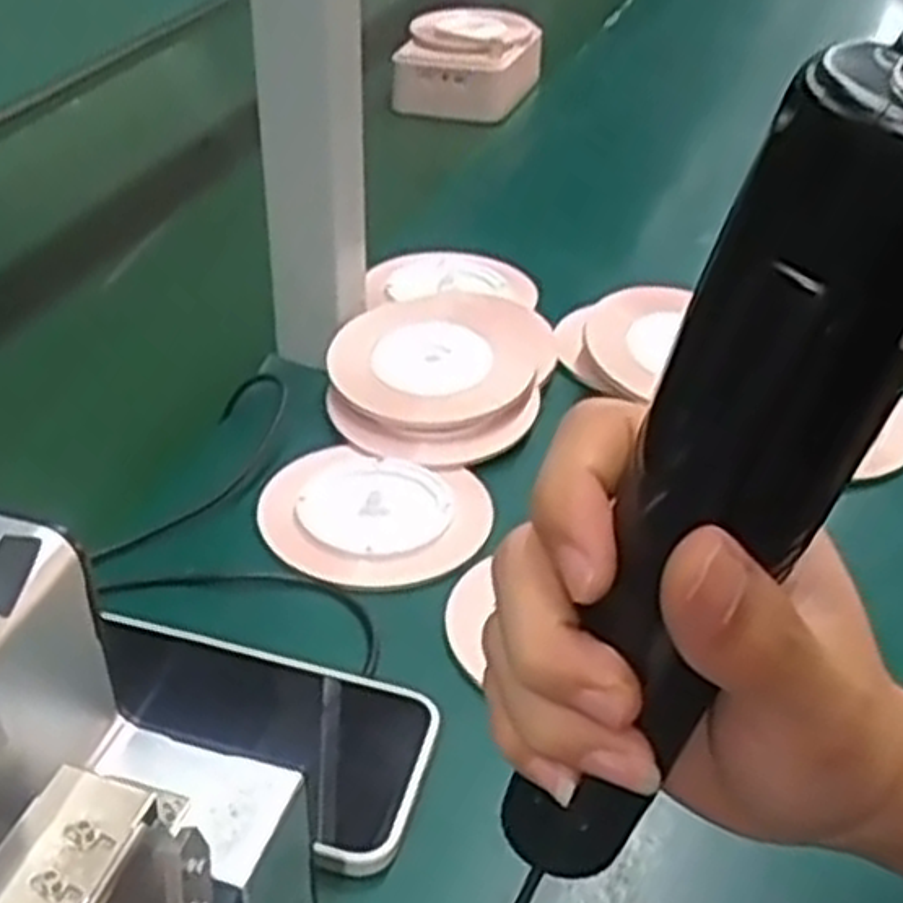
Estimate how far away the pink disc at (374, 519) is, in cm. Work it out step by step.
Edges: (259, 497), (486, 541)
True size: about 10.3 cm
Apparent size = sqrt((486 - 259)^2 + (541 - 497)^2) = 231 px
Focal length: about 1150 px
Depth = focal length * true size / apparent size = 1150 * 10.3 / 231 = 51.3 cm
